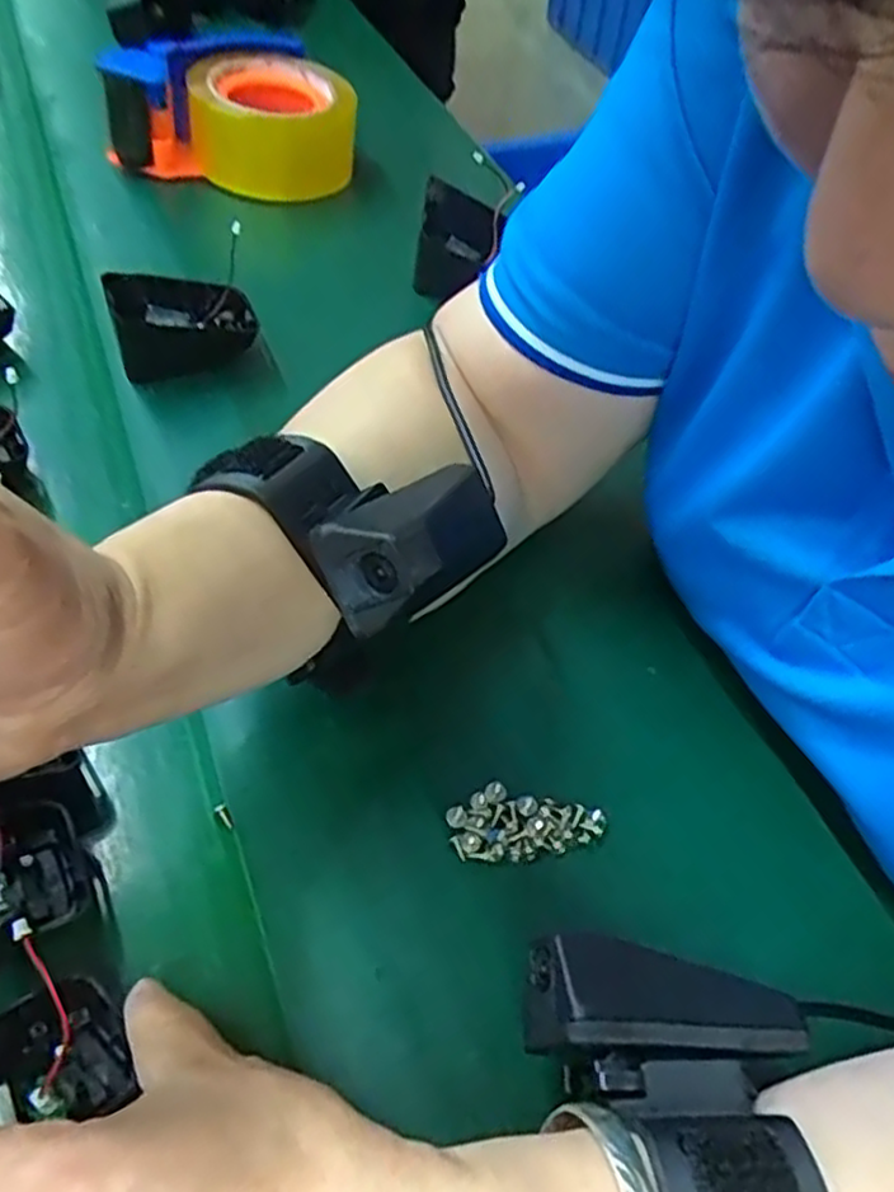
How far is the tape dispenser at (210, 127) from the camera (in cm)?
55.7
